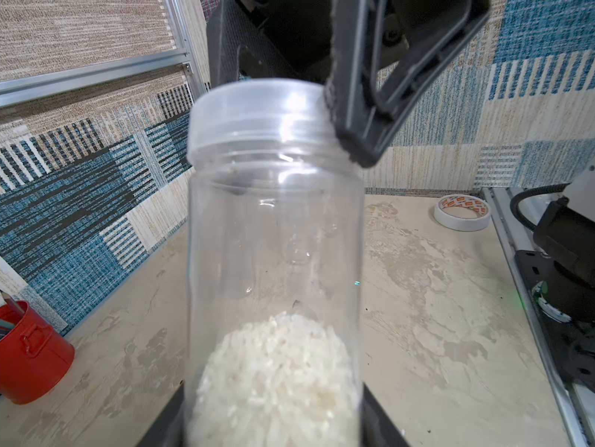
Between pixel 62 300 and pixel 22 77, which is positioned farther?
pixel 62 300

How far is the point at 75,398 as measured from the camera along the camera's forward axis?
337mm

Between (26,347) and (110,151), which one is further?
(110,151)

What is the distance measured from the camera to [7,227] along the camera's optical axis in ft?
1.245

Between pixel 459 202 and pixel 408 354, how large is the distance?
0.331m

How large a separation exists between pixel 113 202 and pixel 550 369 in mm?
764

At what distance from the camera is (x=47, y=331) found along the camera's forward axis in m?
0.366

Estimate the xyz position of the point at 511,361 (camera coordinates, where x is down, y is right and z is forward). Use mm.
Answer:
(152, 252, 325)

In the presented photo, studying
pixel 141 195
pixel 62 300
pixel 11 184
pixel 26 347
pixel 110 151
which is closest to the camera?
pixel 26 347

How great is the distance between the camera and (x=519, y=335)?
345mm

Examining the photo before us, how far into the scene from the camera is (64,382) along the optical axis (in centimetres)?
35.6

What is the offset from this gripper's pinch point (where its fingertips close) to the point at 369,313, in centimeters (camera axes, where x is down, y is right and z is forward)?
(7.6, 11.4, 29.1)

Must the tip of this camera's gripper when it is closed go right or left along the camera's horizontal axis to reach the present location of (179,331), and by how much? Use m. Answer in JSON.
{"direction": "left", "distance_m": 0.186}

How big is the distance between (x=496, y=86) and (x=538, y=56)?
0.062m

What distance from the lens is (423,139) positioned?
602 millimetres

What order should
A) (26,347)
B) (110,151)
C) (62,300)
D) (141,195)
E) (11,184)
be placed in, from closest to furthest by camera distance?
(26,347)
(11,184)
(62,300)
(110,151)
(141,195)

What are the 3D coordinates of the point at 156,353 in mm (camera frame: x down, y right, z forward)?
(189, -220, 376)

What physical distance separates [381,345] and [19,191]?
0.626m

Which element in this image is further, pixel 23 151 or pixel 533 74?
pixel 533 74

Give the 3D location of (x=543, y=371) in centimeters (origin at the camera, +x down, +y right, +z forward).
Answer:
(15.6, 27.5, 31.4)

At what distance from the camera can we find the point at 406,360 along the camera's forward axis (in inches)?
13.18

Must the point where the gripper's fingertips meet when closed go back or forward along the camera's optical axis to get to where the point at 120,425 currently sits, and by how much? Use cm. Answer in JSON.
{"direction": "forward", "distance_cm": 21.3}

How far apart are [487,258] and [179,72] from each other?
807mm

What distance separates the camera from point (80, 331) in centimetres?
42.9

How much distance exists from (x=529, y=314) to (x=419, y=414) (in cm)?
20.2

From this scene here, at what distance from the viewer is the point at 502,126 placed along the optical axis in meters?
0.540

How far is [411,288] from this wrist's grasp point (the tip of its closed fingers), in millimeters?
367
